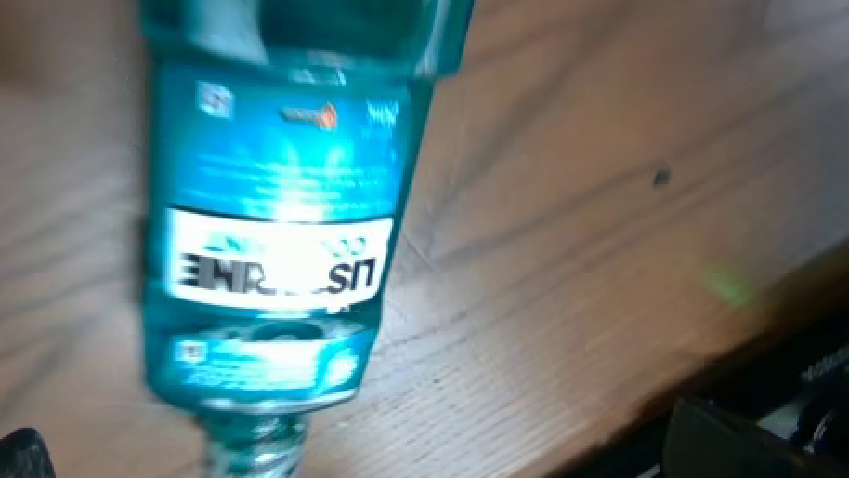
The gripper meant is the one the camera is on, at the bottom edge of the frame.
Can you tell me how I should move the hand, sideways, vertically and forward or back, to get to the bottle at pixel (283, 235)?
Answer: Looks like 1.5 cm to the left, 1.1 cm up and 6.8 cm forward.
In this wrist-cam shot, is the black rail at pixel (794, 380) on the left or the right side of the fingers?
Answer: I'd say right.
Along the line the hand is pointing, how far ahead of the fingertips does the black rail at pixel (794, 380) lie?
Answer: Estimated 16.5 cm.
